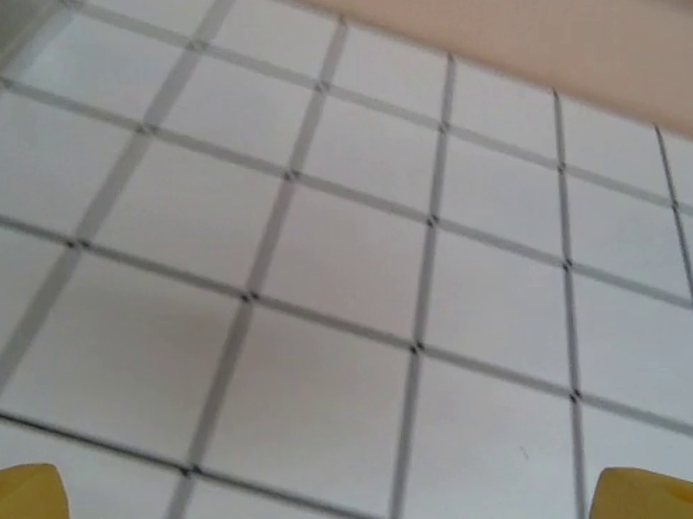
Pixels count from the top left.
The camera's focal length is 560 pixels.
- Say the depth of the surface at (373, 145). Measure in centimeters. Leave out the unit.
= 41.2
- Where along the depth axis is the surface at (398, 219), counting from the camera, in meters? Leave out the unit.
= 0.376
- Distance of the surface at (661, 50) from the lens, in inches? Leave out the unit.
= 18.9
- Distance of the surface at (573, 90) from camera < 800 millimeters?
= Yes
